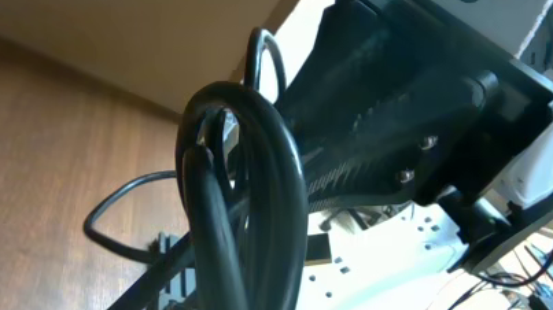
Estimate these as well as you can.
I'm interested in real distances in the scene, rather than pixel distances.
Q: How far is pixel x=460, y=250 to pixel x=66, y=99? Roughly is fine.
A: 60 centimeters
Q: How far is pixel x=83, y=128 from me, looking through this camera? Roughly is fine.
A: 66 centimeters
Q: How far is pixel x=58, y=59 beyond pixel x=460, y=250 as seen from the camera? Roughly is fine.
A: 35 centimeters
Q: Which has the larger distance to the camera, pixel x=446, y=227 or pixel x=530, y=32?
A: Pixel x=446, y=227
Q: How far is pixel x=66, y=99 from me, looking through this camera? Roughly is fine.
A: 69 centimeters
